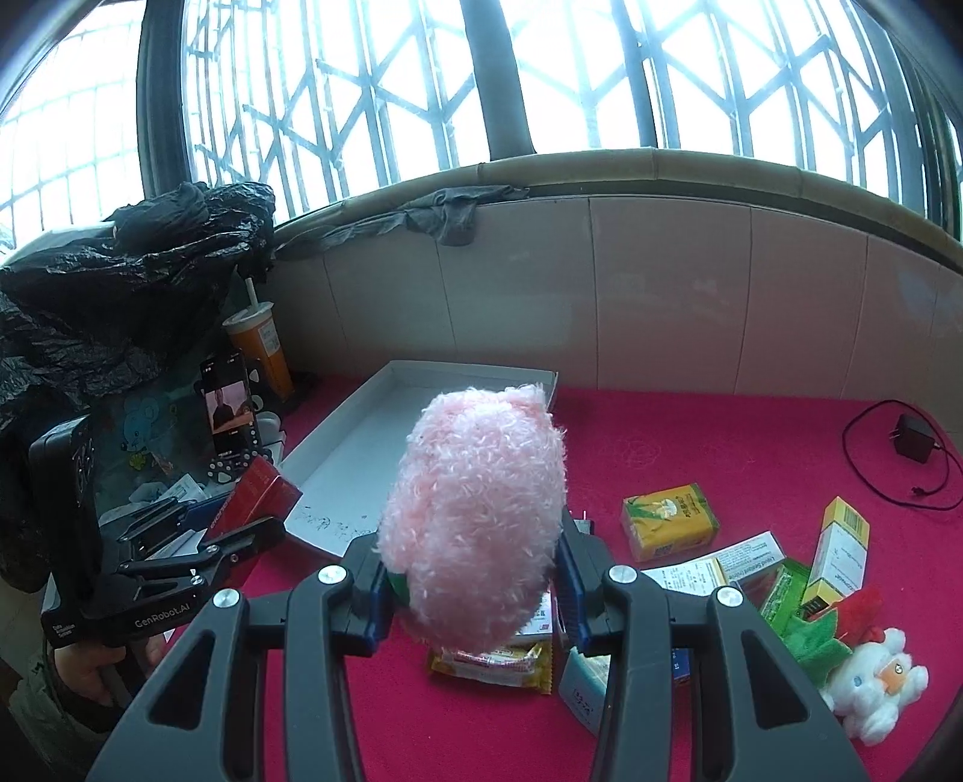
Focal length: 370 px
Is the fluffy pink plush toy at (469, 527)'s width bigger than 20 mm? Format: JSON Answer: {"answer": true}
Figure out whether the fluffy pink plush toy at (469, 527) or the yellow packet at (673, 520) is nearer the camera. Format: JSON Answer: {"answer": "fluffy pink plush toy"}
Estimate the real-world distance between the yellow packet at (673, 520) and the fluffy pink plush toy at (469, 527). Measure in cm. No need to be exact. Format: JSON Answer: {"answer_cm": 25}
